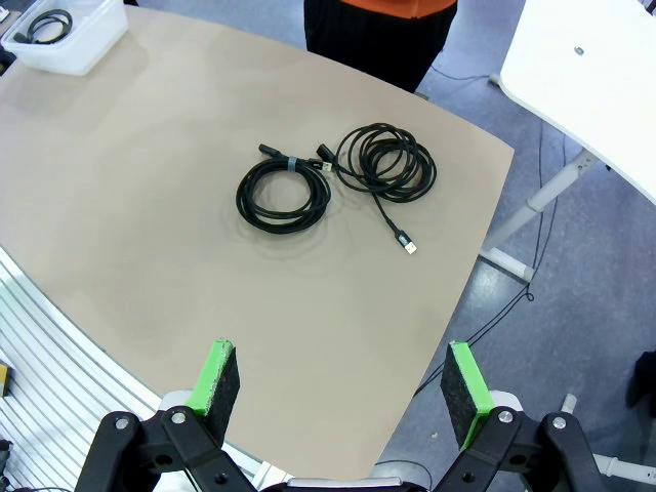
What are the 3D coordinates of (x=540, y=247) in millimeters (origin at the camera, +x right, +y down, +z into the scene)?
(936, -29, 1459)

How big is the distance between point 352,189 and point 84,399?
615 millimetres

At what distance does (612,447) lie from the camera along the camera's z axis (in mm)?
1182

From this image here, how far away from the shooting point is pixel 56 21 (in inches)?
24.87

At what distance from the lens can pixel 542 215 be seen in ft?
4.936

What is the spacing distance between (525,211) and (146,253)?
105.9 centimetres

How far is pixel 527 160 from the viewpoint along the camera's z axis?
1.592 m

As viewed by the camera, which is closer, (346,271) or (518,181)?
(346,271)

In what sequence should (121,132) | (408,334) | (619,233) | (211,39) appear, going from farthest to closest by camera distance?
(619,233)
(211,39)
(121,132)
(408,334)

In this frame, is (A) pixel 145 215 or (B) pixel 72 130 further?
(B) pixel 72 130

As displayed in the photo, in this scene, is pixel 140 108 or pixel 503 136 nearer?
pixel 140 108

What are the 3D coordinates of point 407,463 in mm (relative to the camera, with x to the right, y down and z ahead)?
(294, 784, 1217)

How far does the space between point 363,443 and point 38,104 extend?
0.901 metres

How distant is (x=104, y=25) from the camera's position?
1.835 feet

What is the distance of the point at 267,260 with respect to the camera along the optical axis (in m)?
0.495

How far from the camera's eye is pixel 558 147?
162.4 cm

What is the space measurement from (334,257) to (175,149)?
310 mm

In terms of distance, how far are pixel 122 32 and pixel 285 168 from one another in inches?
21.69

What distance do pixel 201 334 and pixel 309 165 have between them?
0.277 m

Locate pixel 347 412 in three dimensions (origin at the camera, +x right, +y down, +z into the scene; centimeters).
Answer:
(2.4, 19.9, 43.9)

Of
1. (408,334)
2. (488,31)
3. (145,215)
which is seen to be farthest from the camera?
(488,31)

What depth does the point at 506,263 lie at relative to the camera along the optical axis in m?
1.409

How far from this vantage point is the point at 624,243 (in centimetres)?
147.5
